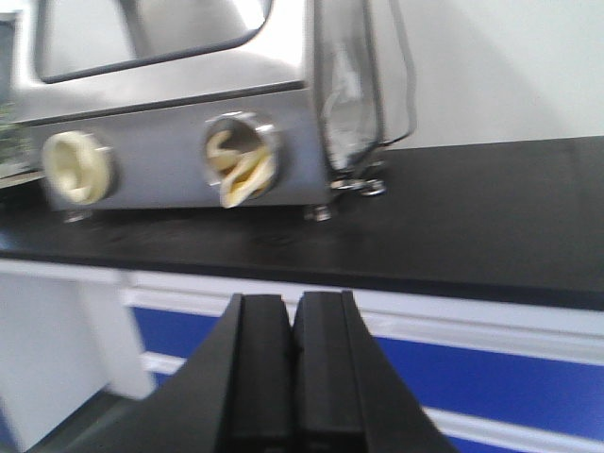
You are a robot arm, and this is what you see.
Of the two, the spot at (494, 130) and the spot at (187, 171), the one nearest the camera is the spot at (187, 171).
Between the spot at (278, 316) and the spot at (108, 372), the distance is 69 inches.
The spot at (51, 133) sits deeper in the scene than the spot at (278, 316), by 33 inches.
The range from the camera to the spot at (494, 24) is 41 inches.
